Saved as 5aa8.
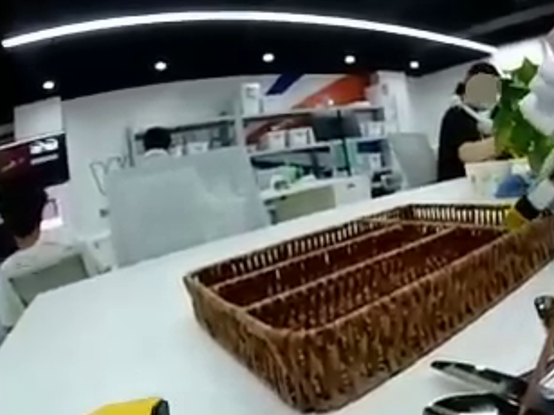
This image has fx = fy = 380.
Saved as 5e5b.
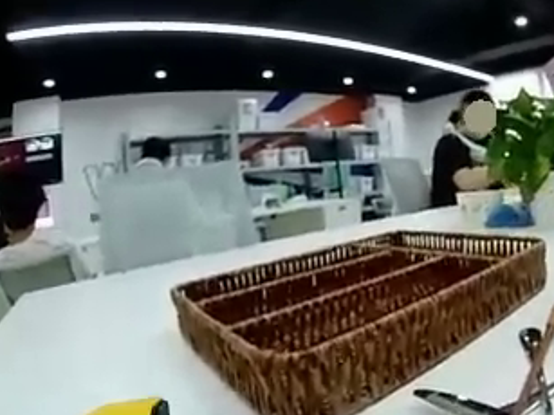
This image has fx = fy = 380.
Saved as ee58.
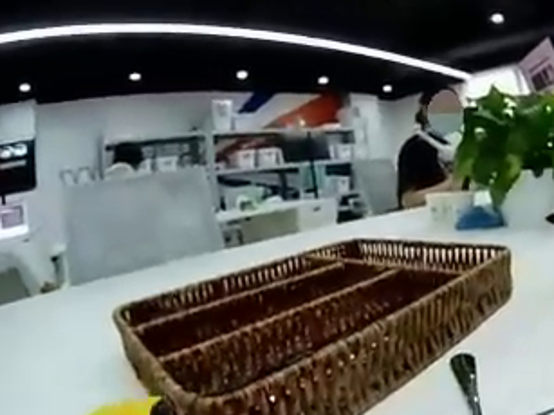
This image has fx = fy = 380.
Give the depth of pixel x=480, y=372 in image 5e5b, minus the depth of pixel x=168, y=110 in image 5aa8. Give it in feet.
-15.2 ft.

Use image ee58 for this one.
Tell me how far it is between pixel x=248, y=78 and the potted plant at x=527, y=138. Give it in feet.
Approximately 15.2 ft.

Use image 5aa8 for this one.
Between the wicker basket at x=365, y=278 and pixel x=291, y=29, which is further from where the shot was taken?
Pixel x=291, y=29.

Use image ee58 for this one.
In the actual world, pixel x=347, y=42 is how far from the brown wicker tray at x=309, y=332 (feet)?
Approximately 14.0 ft.

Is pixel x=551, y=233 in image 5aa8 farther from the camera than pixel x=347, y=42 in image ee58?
No.

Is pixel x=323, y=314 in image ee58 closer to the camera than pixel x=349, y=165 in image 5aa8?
Yes.

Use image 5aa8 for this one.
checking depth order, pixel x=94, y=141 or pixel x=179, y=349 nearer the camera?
Pixel x=179, y=349.

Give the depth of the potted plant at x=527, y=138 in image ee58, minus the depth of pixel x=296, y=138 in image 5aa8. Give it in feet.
-13.3 ft.

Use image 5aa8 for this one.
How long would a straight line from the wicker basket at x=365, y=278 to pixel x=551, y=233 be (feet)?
Approximately 0.7 ft.

